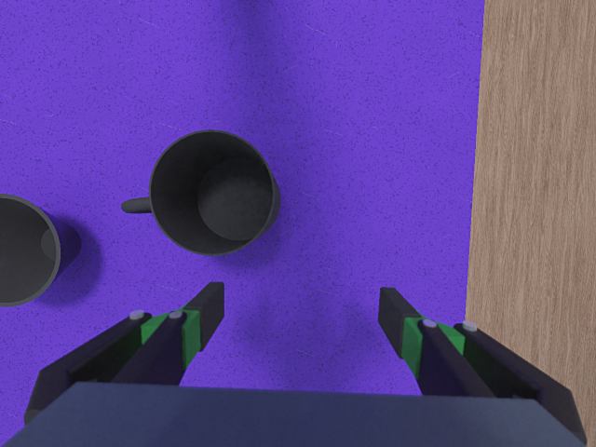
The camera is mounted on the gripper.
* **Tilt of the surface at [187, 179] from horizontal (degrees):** 89°
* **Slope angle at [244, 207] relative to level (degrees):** 0°
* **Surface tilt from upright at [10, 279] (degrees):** 28°
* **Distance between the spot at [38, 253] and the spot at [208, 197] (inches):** 7.1 inches
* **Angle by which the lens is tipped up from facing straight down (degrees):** 2°
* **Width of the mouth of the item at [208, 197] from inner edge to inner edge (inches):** 3.4 inches
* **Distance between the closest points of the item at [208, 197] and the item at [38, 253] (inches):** 2.4 inches
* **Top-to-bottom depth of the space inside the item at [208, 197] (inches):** 3.1 inches
